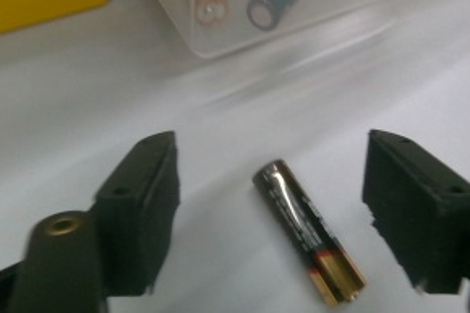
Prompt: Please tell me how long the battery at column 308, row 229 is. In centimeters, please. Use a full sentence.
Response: The actual length of the battery at column 308, row 229 is close to 5.0 centimeters.

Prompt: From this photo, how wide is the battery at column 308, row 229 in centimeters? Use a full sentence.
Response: From the image, the width of the battery at column 308, row 229 is estimated at 1.2 centimeters.

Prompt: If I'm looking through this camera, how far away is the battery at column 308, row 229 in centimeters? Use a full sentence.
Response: From the viewpoint of this photo, the battery at column 308, row 229 is 11.5 centimeters away.

